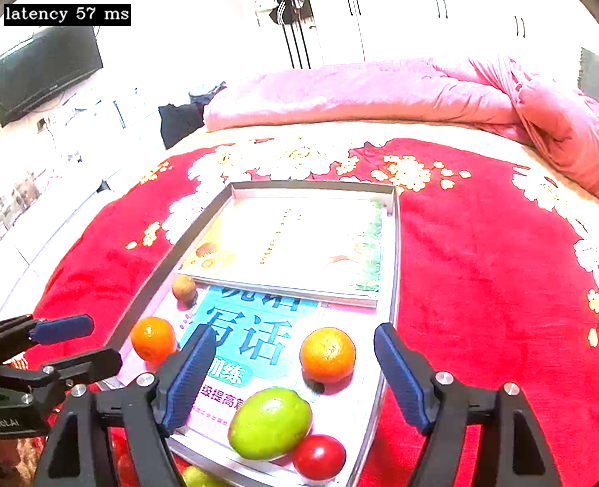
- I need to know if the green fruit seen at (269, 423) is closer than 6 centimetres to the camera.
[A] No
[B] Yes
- A
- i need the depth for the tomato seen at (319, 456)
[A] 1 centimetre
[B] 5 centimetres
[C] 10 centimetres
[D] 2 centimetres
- C
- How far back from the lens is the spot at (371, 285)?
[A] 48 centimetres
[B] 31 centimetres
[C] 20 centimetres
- C
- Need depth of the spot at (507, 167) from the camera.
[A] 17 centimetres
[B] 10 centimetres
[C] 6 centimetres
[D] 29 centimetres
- D
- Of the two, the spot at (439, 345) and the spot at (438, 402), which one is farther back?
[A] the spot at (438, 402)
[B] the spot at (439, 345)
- B
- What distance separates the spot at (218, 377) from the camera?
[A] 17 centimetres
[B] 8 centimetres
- A
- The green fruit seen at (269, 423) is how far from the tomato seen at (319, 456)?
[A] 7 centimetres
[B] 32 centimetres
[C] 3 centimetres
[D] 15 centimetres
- C
